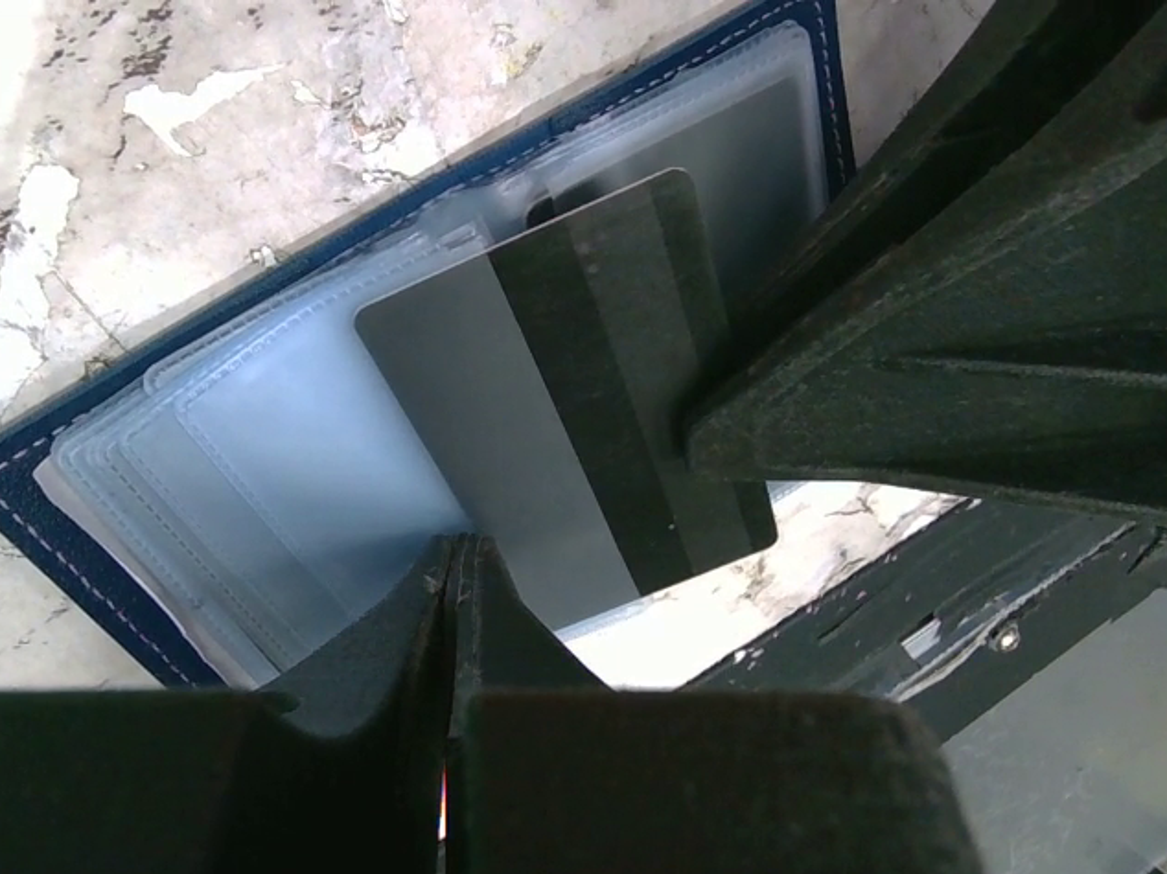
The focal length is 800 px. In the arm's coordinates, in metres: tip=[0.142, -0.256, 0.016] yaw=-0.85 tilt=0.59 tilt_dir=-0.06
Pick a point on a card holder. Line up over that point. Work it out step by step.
Card holder: at (490, 184)
Where the gripper would land: (438, 528)
Gap right in the picture ≈ 0.008 m
Gap up in the picture ≈ 0.065 m
Picture right, in the arm's axes = (cos(yaw), sin(yaw)) = (cos(-0.85), sin(-0.85)) = (0.660, -0.751)
Picture up, in the arm's axes = (-sin(yaw), cos(yaw)) = (0.751, 0.660)
Move = gap right × picture right + gap up × picture up = 0.008 × (0.660, -0.751) + 0.065 × (0.751, 0.660) = (0.054, 0.037) m
New position = tip + move = (0.142, -0.256) + (0.054, 0.037) = (0.196, -0.219) m
Length of the move = √(0.054² + 0.037²) = 0.065 m
Lined up before moving (within 0.02 m)? 0.065 ≥ 0.02, so no
